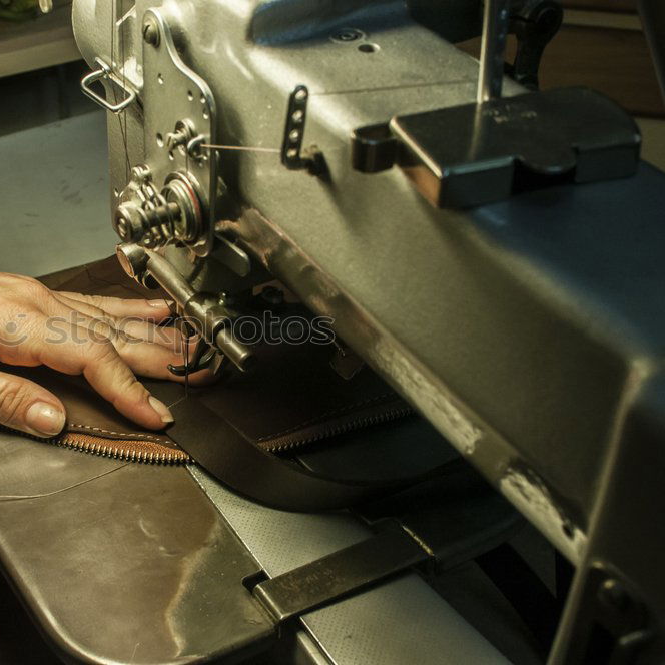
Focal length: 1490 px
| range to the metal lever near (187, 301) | 0.715 m |
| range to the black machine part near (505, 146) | 0.550 m |
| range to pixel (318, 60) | 0.623 m |
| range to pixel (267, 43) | 0.632 m |
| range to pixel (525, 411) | 0.541 m |
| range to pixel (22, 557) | 0.686 m |
